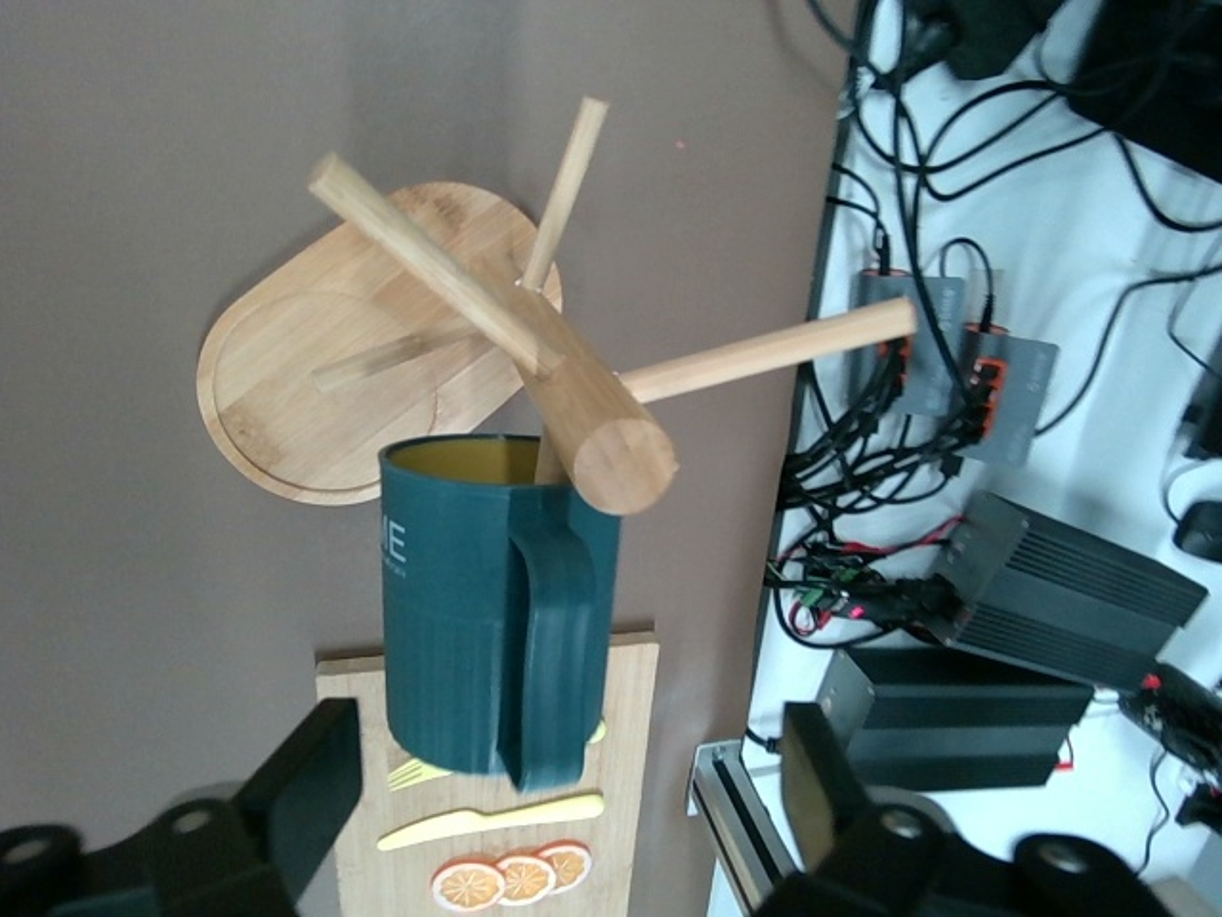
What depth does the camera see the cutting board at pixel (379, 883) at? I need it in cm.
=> 57.1
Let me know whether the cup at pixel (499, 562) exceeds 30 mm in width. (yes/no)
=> yes
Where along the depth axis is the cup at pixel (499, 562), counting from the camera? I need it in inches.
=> 8.1
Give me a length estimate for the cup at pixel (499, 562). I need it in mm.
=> 107
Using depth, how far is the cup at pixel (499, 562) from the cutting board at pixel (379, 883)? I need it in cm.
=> 49.6
